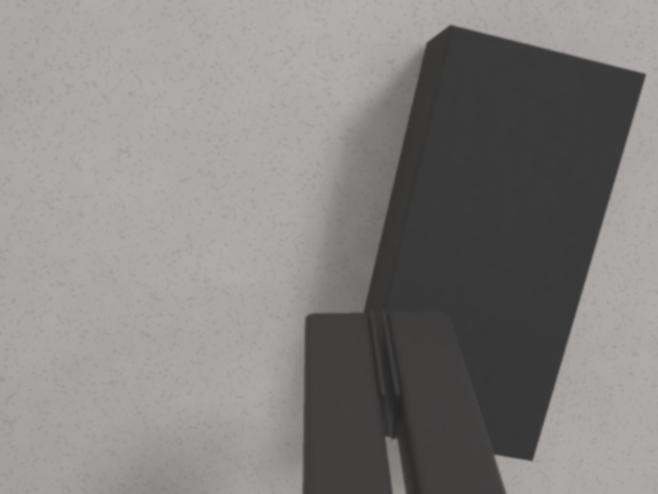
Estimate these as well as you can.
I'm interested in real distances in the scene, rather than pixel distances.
The distance separating the spot at column 63, row 268 and the spot at column 564, row 77 is roughly 6 in.
The depth of the spot at column 28, row 384 is 7 in.
Comparing how far the box seen at column 503, row 212 and the spot at column 63, row 325 are from the camera, the farther is the spot at column 63, row 325.
Judging by eye, the spot at column 359, row 175 is 7 in from the camera.
